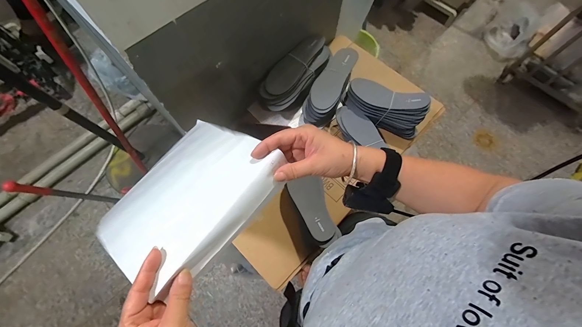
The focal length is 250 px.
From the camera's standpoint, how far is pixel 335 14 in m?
0.795

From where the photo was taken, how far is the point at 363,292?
0.231 meters

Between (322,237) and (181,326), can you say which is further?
(322,237)

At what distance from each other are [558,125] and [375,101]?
155.5 cm

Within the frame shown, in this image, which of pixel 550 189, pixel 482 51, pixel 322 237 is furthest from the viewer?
pixel 482 51

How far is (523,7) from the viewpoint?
71.49 inches

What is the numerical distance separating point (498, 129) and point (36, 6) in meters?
2.039

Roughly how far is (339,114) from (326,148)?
44.6 cm

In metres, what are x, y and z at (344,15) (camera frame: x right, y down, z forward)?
(0.227, -0.622, 1.046)

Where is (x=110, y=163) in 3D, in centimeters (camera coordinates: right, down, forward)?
(-96.4, 0.1, 133.0)

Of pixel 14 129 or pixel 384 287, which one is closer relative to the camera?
pixel 384 287

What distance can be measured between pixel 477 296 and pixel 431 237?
0.200 feet

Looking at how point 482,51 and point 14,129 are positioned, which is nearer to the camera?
point 14,129

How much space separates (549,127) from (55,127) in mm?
2882

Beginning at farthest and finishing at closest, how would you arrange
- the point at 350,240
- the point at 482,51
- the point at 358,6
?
1. the point at 482,51
2. the point at 358,6
3. the point at 350,240

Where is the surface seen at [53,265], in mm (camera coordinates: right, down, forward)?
(-1125, 484, 1179)

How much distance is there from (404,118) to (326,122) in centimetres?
22.4

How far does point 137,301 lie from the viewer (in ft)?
0.805

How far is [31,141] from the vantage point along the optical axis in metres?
1.439

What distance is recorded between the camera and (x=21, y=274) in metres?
1.156

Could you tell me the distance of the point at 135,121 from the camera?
146.4cm

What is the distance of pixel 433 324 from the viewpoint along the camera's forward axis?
0.178 m

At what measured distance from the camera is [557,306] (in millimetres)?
148
